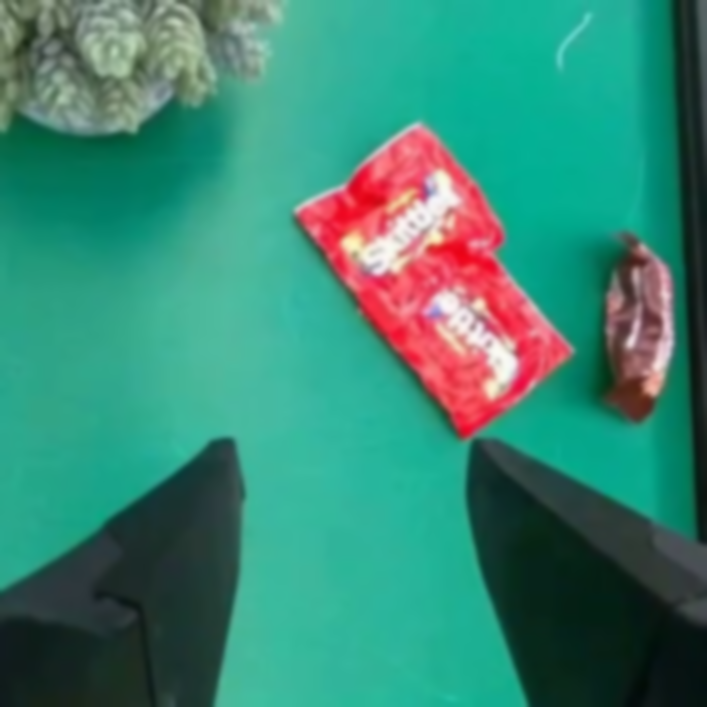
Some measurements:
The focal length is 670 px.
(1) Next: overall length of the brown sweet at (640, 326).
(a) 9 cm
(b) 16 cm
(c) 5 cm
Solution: a
